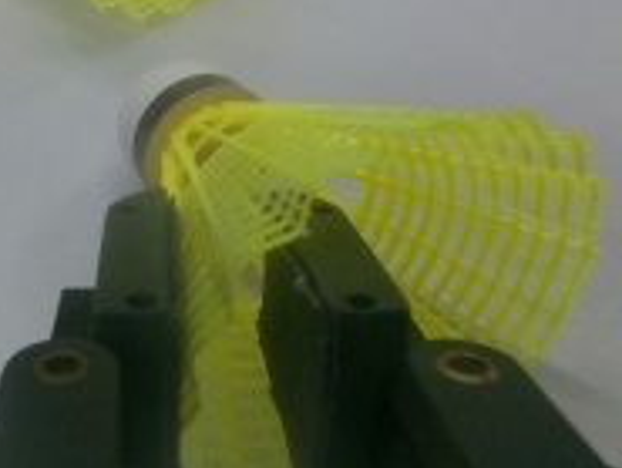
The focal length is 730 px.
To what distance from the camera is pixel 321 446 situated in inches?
3.08

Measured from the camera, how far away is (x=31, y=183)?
0.148m

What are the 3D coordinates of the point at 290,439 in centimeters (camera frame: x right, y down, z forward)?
(-0.3, 2.3, 8.6)

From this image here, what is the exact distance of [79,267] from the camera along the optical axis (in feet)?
0.450

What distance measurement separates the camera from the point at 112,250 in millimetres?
84

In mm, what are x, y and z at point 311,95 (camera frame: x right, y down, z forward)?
(0, -31, 165)

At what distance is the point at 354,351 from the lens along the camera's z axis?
0.247 ft

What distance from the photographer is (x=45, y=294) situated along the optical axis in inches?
5.24

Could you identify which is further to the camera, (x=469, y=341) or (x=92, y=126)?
(x=92, y=126)

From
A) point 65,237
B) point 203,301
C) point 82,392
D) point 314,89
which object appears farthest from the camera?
point 314,89

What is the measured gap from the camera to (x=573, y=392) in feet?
0.422

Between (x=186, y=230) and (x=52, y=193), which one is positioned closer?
(x=186, y=230)

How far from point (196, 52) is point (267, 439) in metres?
0.106

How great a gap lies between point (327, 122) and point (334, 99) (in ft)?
0.232

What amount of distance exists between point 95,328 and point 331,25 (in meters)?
0.123

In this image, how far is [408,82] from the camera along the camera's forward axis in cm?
16.7

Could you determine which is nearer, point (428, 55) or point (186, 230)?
point (186, 230)

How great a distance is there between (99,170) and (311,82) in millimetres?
52

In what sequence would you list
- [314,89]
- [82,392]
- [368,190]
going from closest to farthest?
[82,392] → [368,190] → [314,89]

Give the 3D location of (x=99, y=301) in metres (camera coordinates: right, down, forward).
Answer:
(-0.022, 0.007, 0.074)

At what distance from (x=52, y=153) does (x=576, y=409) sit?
0.362ft

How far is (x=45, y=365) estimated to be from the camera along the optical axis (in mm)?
67

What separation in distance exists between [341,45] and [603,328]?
0.267 ft
